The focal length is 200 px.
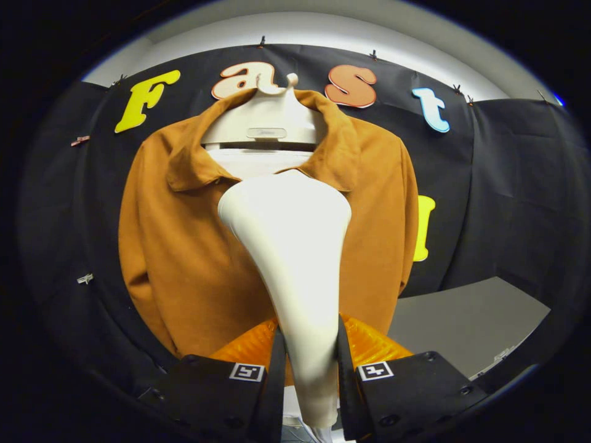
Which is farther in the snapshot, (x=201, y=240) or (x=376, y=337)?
(x=201, y=240)

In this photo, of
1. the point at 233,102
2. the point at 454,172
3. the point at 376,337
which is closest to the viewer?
the point at 376,337

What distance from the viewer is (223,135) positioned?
0.216 meters

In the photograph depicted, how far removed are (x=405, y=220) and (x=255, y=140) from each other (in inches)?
8.95

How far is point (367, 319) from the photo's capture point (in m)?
0.237

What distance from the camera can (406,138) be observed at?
640 millimetres

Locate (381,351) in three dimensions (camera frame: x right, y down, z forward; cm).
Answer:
(4.3, 7.7, 7.6)

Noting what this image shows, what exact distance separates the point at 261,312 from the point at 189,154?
22.6 centimetres

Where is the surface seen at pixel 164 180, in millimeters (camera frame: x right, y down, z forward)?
(-173, -63, 221)

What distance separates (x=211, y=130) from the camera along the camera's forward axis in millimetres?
215

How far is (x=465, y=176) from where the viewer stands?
702mm

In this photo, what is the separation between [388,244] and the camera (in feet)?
0.769

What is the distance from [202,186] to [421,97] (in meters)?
0.947

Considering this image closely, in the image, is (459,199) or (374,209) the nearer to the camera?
(374,209)

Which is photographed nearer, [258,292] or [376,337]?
[376,337]

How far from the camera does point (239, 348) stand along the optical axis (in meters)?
0.086

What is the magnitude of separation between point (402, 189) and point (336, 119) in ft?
0.435

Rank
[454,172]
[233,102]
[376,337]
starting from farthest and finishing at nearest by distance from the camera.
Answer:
[454,172] → [233,102] → [376,337]

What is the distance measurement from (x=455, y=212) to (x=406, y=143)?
1.514ft

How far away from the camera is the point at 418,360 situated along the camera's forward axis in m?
0.054

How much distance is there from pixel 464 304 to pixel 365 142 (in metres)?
0.493

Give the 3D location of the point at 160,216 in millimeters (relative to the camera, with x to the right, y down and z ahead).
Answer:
(-175, -9, 219)

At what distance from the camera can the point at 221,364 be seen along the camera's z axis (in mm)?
62
